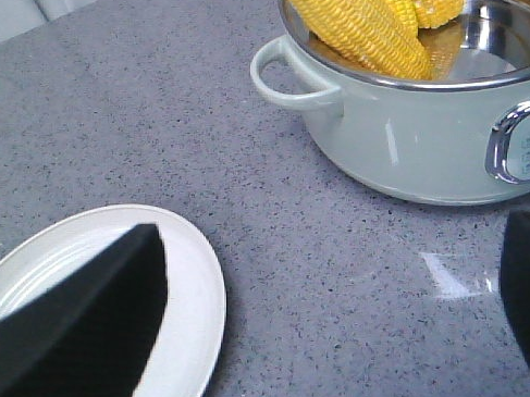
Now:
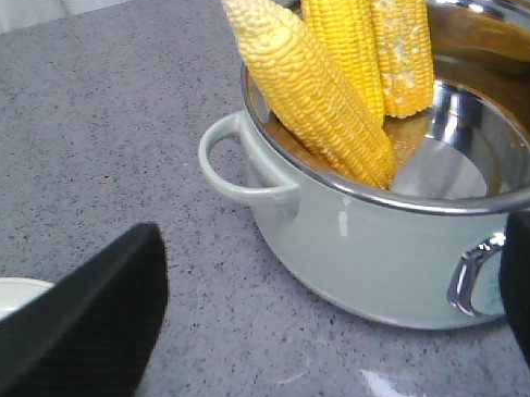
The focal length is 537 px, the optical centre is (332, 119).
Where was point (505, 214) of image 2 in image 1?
[528, 82]
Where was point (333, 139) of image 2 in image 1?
[367, 46]
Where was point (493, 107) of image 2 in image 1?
[523, 5]
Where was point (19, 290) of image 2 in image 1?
[122, 216]
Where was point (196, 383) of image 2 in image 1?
[280, 270]
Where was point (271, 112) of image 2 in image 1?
[310, 31]
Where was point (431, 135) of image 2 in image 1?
[467, 44]
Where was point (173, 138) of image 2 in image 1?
[230, 81]
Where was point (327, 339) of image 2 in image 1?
[387, 226]
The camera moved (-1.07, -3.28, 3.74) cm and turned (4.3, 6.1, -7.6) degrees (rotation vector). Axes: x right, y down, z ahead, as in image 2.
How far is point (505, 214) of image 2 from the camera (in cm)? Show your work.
In image 1: (528, 82)
Lens distortion: small
Without the rotation = (528, 82) rotated by (-4.3, -6.1, 7.6) degrees = (466, 144)
Shift in y = 144 - 214 = -70 px
Pixels from centre = 144 - 119 = 25 px
Depth = (focal length · move down - pixels from centre · move ahead) / shift = (537 · (-3.28) - 25 · 3.74) / (-70) = (-1761.36 - 93.5) / (-70) = -1854.86 / (-70) = 26.5 cm
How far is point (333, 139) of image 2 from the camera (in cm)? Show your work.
In image 1: (367, 46)
Lens distortion: small
Without the rotation = (367, 46) rotated by (-4.3, -6.1, 7.6) degrees = (316, 88)
Shift in y = 88 - 139 = -51 px
Pixels from centre = 88 - 119 = -31 px
Depth = (focal length · move down - pixels from centre · move ahead) / shift = (537 · (-3.28) - (-31) · 3.74) / (-51) = (-1761.36 - (-115.94)) / (-51) = -1645.42 / (-51) = 32.3 cm
